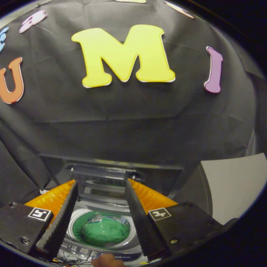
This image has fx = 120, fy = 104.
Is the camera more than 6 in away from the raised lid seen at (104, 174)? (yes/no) Yes.
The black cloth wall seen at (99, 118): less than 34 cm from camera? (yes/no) No.
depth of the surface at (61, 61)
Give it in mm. Its depth is about 334 mm.
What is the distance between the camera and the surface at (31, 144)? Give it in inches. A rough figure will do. 21 in, roughly.
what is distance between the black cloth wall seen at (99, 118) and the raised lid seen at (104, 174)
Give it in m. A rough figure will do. About 0.33 m.
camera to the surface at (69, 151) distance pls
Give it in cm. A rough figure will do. The camera is 58 cm from the surface at (69, 151).
